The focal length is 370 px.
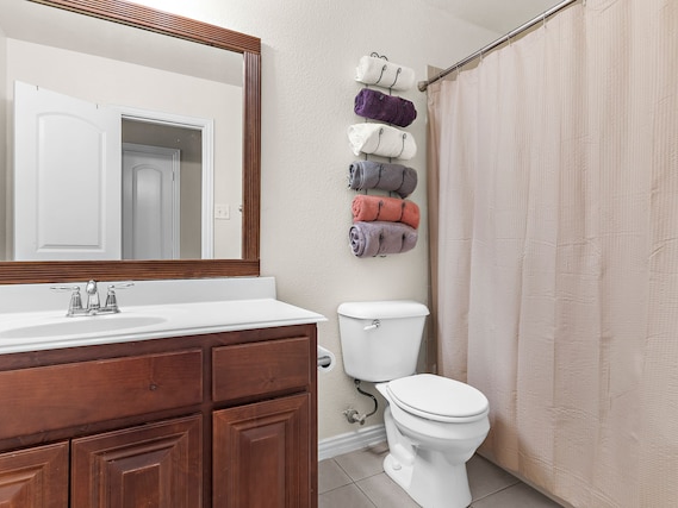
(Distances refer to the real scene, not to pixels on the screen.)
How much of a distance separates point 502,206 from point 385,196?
0.57m

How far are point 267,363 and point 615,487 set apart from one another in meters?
1.22

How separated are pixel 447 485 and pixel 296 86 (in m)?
1.83

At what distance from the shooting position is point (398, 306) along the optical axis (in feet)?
5.89

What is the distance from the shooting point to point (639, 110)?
3.85ft

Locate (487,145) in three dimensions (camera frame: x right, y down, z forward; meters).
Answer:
(0.69, -0.50, 1.71)

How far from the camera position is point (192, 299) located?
56.2 inches

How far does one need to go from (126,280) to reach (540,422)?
5.48 ft

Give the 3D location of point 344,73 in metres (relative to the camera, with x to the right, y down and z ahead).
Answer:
(0.03, -0.90, 1.82)

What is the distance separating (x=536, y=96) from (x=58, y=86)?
179cm

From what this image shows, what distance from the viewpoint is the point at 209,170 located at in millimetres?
1513

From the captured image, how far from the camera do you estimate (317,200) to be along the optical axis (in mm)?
1762

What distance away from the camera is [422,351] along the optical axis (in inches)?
82.3

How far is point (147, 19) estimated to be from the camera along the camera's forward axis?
1.39m

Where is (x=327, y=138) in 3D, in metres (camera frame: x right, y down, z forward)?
(-0.06, -0.56, 1.78)

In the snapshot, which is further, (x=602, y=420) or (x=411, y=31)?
(x=411, y=31)

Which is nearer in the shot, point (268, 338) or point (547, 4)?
point (268, 338)

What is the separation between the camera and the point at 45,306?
1.22 metres

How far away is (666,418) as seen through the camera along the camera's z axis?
3.63ft

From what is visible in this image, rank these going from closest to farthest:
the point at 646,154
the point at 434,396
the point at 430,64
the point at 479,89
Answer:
the point at 646,154
the point at 434,396
the point at 479,89
the point at 430,64

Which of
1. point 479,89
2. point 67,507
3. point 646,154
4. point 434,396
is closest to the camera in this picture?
point 67,507

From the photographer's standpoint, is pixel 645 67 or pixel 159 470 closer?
pixel 159 470

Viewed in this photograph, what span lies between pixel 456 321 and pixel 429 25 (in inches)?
64.6
